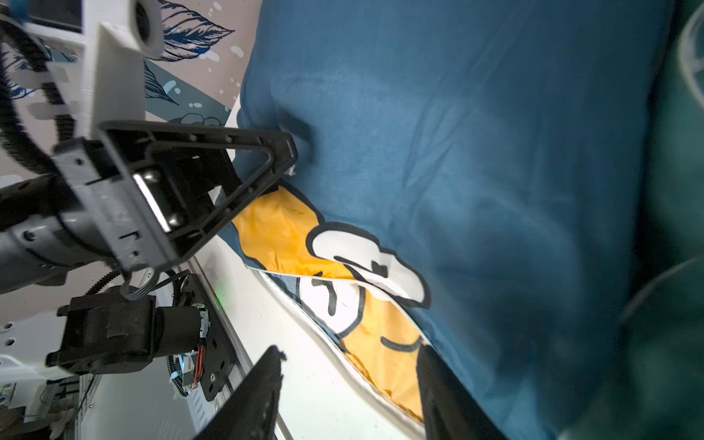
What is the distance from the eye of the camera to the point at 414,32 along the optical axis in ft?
0.34

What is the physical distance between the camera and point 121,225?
12.0cm

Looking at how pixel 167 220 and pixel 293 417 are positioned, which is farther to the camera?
pixel 293 417

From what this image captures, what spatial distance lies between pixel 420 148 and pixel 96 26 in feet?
0.56

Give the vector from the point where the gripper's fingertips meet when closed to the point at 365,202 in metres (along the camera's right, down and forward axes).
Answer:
(0.008, -0.058, 0.041)

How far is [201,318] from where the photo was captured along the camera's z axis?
373 mm

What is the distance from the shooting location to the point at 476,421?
0.06m

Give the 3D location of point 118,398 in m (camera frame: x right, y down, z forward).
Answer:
(-0.493, 0.360, 0.526)

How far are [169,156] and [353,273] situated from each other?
0.431 ft

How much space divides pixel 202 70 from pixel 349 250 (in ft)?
1.88

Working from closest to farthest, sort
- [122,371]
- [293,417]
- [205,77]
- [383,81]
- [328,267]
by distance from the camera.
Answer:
1. [383,81]
2. [328,267]
3. [293,417]
4. [122,371]
5. [205,77]

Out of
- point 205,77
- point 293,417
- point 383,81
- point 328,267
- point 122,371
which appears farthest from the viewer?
point 205,77

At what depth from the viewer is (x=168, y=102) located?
0.51 meters

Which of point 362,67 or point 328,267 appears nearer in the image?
point 362,67

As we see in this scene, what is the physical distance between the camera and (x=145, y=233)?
118 mm

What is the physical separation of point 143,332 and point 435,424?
364 millimetres

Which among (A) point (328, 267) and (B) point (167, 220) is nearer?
(B) point (167, 220)

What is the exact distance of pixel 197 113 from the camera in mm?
552

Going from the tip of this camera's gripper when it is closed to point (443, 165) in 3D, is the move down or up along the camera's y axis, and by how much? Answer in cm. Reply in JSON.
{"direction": "up", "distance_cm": 7.1}

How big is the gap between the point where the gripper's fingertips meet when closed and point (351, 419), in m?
0.18

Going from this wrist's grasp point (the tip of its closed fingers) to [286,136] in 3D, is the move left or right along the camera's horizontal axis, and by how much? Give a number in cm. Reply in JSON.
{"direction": "left", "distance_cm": 3.2}

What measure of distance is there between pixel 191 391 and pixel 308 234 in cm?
36.0

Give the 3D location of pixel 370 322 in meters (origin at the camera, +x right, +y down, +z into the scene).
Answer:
(0.019, 0.091, 0.232)

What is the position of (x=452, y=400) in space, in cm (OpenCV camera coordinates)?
(2.8, 4.7, 6.7)

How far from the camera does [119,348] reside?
0.918 feet

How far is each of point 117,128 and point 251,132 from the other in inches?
2.13

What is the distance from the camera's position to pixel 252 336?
1.077ft
